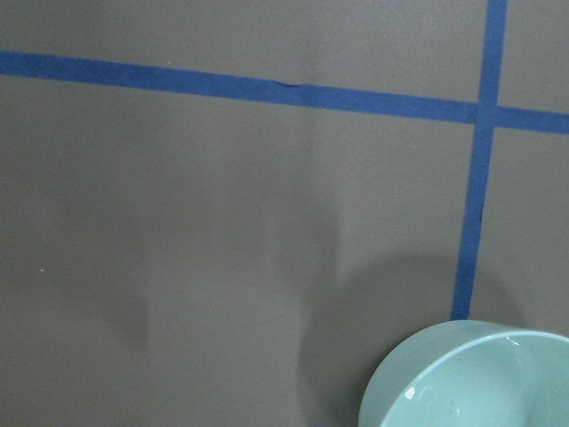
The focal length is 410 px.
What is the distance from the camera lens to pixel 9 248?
0.180 meters

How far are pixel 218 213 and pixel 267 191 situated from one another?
0.024 metres

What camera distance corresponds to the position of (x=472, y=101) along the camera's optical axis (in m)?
0.194

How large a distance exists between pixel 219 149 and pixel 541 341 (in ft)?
0.524

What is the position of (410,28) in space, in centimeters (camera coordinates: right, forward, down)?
(5.7, 18.8, -8.5)

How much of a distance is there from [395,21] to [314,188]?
8.4 centimetres

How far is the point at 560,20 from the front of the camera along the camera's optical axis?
0.195 m

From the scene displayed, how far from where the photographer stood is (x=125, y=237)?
0.184 metres

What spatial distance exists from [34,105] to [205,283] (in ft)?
0.348

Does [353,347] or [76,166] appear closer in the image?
[76,166]

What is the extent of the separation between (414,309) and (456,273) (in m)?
0.027

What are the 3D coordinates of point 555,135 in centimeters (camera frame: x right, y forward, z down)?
(13.2, 20.0, -3.9)

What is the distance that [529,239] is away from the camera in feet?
0.671

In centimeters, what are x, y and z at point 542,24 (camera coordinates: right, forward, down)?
(12.2, 19.4, -9.1)

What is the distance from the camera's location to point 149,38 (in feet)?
0.582

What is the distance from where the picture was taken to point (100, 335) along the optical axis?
0.615ft

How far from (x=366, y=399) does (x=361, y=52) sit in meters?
0.158

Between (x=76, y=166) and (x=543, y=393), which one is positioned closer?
(x=76, y=166)

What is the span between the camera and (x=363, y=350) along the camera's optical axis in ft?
0.660

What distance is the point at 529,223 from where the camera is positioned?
204 millimetres
